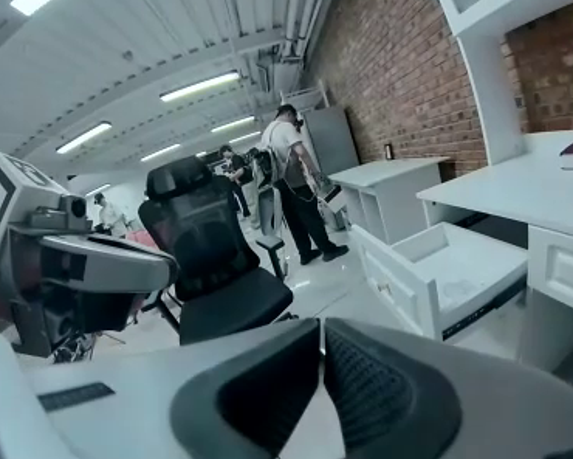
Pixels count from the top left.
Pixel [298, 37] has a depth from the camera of 249.3 centimetres.
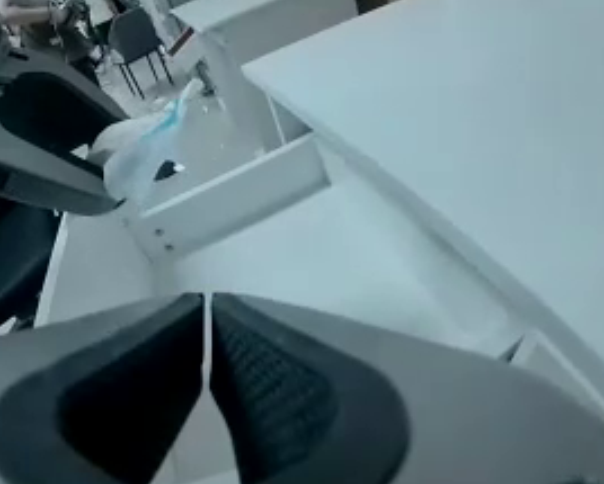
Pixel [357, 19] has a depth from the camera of 40.4 centimetres.
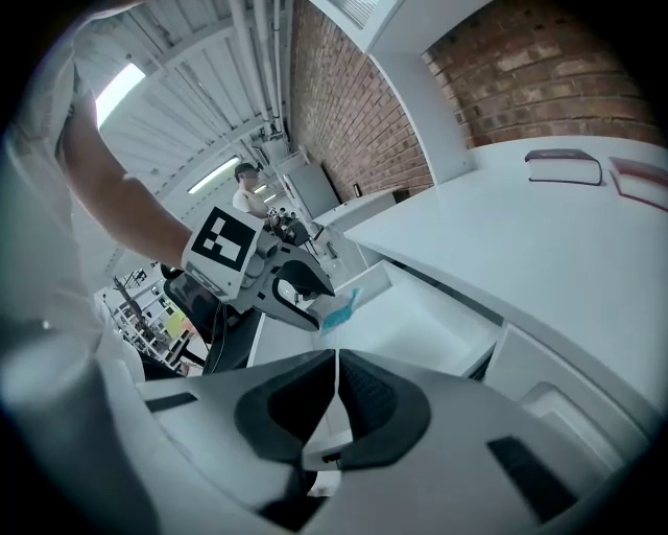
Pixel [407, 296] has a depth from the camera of 37.8 centimetres.
